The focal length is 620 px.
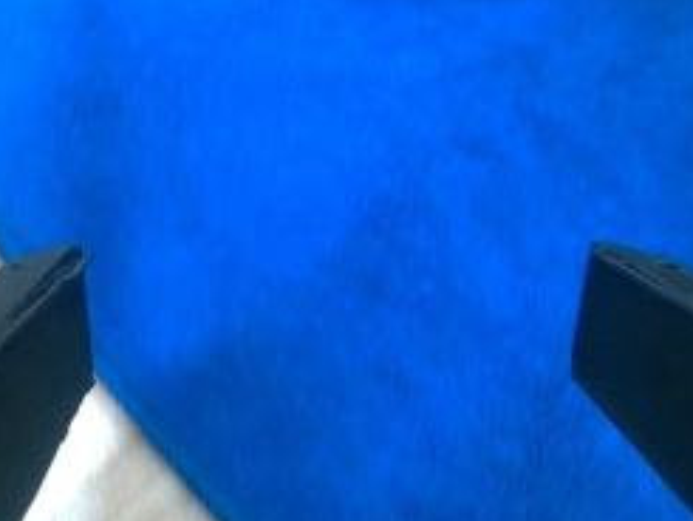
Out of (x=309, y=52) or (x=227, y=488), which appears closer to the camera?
(x=227, y=488)

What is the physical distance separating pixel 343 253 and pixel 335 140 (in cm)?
3.6

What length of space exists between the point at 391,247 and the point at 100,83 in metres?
0.094

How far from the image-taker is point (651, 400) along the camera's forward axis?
0.088 m

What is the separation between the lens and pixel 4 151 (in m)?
0.150

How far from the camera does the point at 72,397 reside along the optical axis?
8.7cm

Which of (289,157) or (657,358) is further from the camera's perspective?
(289,157)

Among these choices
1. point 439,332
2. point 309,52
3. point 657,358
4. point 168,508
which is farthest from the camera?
point 309,52

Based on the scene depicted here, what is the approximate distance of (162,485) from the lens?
128 mm

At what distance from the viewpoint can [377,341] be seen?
5.94 inches

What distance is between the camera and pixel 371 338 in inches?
5.94

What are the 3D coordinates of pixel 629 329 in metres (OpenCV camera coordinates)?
(0.039, 0.010, 0.092)

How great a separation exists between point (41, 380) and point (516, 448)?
0.357 feet

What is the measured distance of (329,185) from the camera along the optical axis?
0.168 m

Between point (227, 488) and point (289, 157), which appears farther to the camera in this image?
point (289, 157)

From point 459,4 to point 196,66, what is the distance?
0.093 meters

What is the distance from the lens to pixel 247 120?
0.562 ft

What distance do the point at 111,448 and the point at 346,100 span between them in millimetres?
115

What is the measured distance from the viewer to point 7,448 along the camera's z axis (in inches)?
2.66

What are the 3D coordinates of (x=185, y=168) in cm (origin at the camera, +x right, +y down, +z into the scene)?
(-4.3, -2.5, 16.1)

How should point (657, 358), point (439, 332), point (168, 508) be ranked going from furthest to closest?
1. point (439, 332)
2. point (168, 508)
3. point (657, 358)

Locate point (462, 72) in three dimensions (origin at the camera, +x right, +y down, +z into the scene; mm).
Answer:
(36, -59, 196)

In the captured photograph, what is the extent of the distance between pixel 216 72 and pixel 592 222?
0.377 feet
